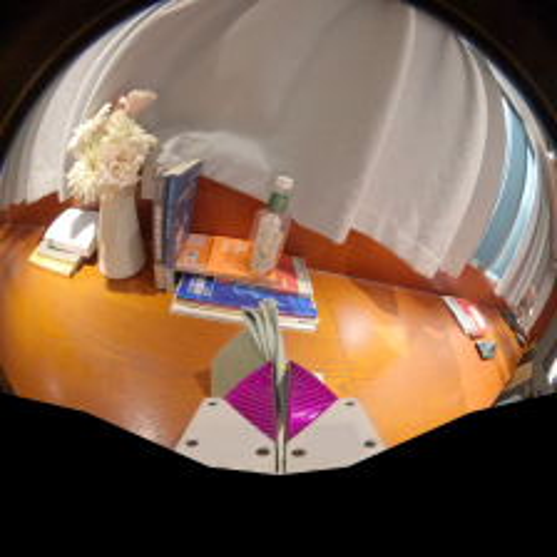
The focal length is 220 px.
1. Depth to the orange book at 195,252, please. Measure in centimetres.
46
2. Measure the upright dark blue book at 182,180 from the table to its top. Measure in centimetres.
24
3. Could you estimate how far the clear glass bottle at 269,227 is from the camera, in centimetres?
38
